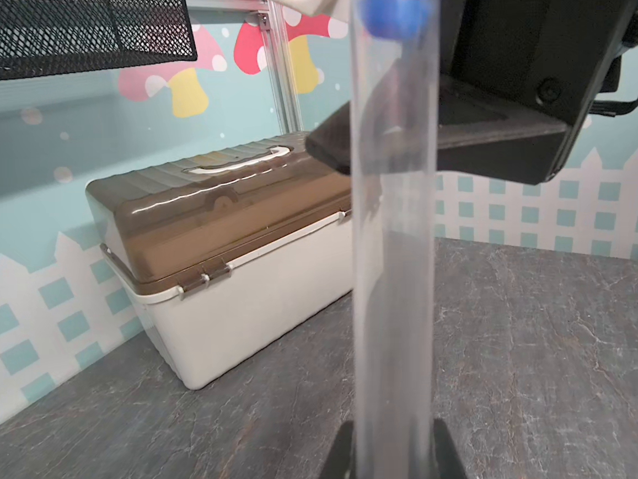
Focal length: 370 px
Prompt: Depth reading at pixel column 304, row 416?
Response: Roughly 0.400 meters

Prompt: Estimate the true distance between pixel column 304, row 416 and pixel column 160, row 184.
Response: Roughly 0.278 meters

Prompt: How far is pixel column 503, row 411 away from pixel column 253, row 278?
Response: Roughly 0.306 meters

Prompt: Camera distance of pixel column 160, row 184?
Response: Roughly 0.436 meters

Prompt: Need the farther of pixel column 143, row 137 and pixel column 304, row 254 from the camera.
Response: Pixel column 143, row 137

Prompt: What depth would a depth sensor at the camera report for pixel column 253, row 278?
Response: Roughly 0.461 meters

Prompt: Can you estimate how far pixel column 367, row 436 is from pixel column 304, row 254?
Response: Roughly 0.432 meters

